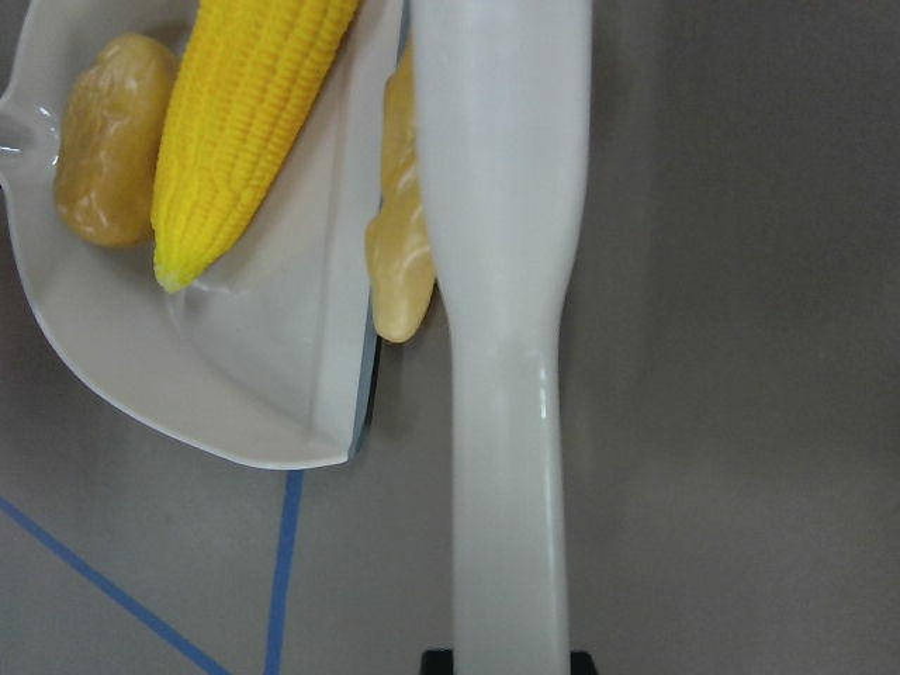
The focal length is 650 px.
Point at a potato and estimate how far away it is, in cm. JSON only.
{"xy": [117, 104], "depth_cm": 27.4}
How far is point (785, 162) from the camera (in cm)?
18.3
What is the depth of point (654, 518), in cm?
21.3
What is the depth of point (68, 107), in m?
0.288
